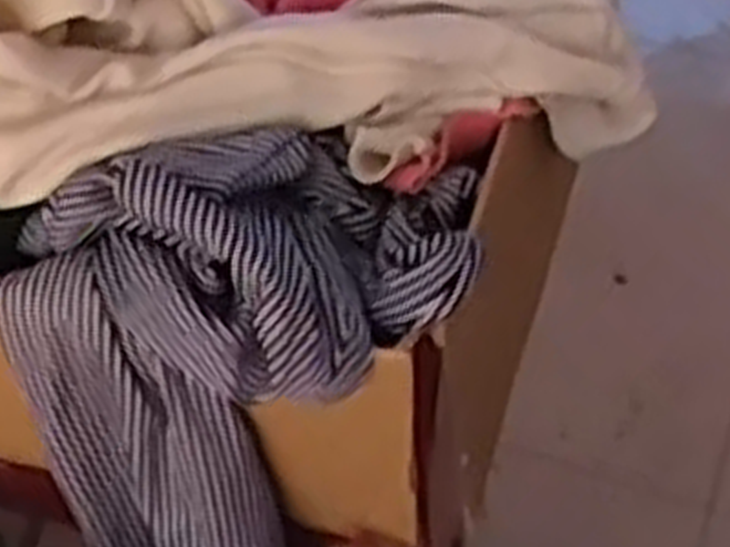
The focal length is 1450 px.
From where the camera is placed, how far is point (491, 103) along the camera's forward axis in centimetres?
63.4

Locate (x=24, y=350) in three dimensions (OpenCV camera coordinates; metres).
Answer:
(-0.137, 0.031, 0.576)

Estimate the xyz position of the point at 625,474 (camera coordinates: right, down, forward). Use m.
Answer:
(0.229, 0.178, 1.309)

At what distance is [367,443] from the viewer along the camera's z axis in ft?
2.108

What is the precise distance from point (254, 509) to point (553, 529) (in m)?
0.687

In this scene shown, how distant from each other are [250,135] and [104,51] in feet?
0.272

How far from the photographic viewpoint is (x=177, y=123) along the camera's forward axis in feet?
1.953

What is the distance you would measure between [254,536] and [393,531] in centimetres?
6.4

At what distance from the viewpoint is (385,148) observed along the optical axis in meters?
0.602

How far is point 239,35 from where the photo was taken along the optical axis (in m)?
0.597

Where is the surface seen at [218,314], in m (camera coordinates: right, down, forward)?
(-0.056, 0.015, 0.545)

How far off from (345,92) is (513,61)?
76mm

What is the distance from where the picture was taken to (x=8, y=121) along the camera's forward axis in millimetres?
588

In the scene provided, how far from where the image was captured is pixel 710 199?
58.77 inches

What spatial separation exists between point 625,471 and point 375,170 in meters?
0.775

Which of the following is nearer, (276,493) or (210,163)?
(210,163)

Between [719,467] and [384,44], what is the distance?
0.824 m

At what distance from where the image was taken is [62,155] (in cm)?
58.9

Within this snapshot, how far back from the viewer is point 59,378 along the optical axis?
58.3 cm

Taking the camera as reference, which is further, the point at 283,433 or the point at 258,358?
the point at 283,433
